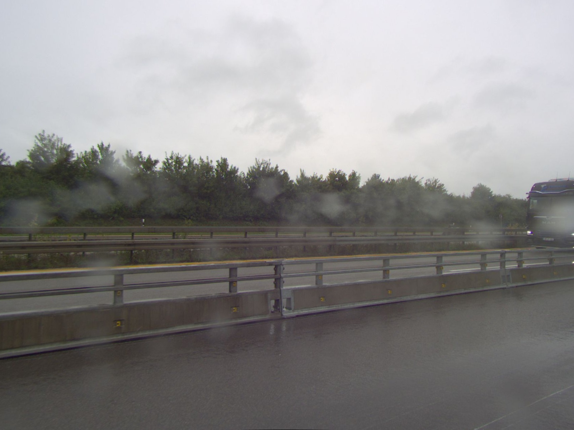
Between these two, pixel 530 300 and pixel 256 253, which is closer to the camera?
pixel 530 300

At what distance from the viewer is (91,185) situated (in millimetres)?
33033

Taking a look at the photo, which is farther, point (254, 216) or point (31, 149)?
point (254, 216)

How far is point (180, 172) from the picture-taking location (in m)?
39.2

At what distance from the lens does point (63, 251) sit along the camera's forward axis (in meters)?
10.7

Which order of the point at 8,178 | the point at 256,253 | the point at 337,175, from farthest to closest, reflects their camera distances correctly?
the point at 337,175
the point at 8,178
the point at 256,253

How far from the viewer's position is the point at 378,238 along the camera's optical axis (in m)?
16.4

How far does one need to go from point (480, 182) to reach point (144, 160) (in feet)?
191

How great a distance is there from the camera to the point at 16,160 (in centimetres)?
3238

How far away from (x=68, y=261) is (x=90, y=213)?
25511 mm

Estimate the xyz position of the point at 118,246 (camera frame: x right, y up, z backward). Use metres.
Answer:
(-5.25, -0.95, -11.01)

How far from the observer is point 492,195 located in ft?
212

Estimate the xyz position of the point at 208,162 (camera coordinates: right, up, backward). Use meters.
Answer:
(-9.09, 5.91, -41.06)

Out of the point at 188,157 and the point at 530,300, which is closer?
the point at 530,300

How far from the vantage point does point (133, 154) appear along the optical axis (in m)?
34.4

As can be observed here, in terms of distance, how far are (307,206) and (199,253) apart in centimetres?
3304

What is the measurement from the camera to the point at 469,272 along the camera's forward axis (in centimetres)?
771

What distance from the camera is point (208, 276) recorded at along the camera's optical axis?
28.4 feet

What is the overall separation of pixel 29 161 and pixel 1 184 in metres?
4.10

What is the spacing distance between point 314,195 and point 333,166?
5.68 meters

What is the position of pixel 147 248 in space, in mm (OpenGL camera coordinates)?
(-4670, -1073, -11880)

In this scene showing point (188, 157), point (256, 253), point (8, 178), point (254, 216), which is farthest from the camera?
point (254, 216)

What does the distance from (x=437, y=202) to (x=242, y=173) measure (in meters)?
34.1
